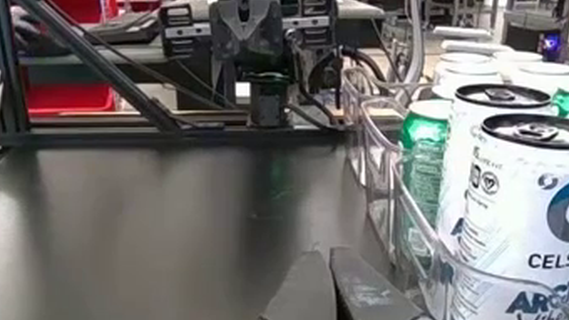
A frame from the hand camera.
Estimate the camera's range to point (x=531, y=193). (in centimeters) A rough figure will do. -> 24 cm
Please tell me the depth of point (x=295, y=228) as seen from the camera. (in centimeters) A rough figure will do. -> 44 cm
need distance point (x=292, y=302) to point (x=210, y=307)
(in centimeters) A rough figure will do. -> 29 cm
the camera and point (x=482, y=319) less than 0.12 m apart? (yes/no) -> No
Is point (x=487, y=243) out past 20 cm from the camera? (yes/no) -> Yes
